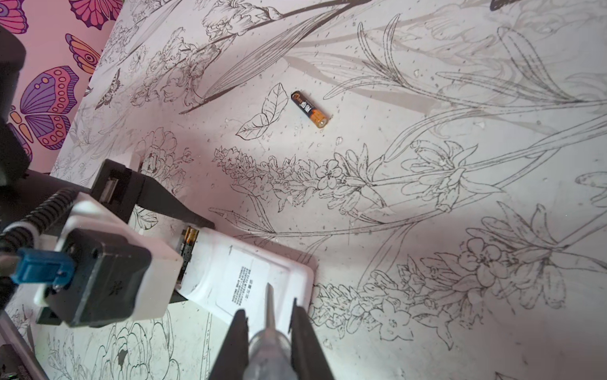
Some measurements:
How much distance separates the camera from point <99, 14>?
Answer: 0.593 m
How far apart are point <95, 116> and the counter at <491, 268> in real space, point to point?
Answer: 0.608 m
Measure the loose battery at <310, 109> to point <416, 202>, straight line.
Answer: 0.104 m
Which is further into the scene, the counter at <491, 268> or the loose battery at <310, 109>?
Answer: the loose battery
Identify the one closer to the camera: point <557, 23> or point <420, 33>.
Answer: point <557, 23>
